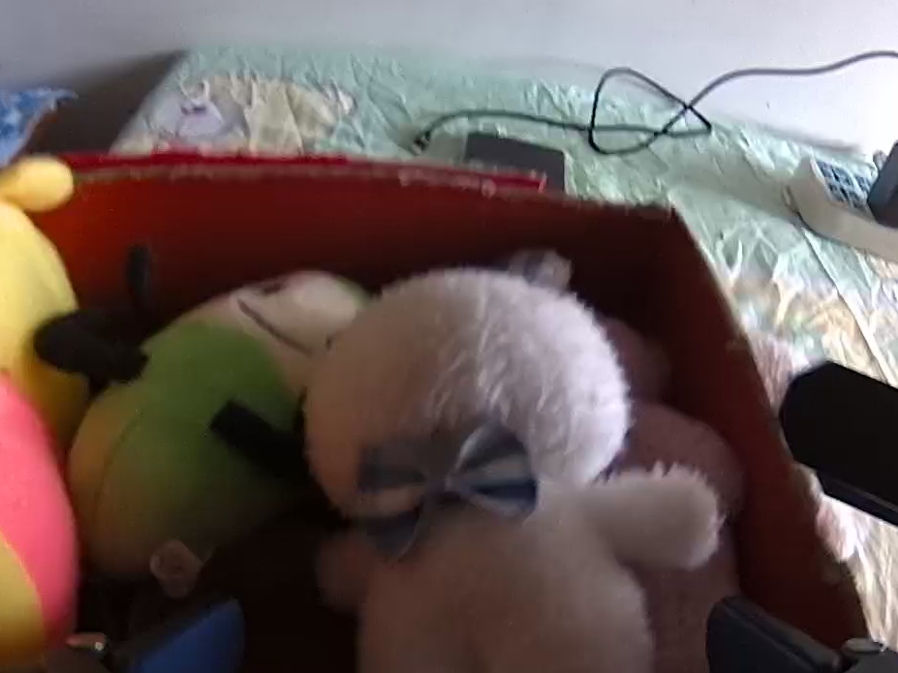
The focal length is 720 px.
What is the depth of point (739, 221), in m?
0.517
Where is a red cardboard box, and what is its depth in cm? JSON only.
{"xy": [220, 226], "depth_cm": 22.5}
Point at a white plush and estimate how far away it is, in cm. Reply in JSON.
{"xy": [506, 636], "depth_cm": 14.3}
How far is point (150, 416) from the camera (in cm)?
16.5
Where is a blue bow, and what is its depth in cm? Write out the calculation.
Location: (409, 478)
Opposite edges: (364, 508), (528, 458)
Size in pixels = sqrt((528 - 364)^2 + (508 - 458)^2) = 171 px
Physical size ≈ 3.7 cm
Depth = focal length * physical size / size in pixels = 720 * 3.7 / 171 = 15.6 cm
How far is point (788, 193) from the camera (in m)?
0.572
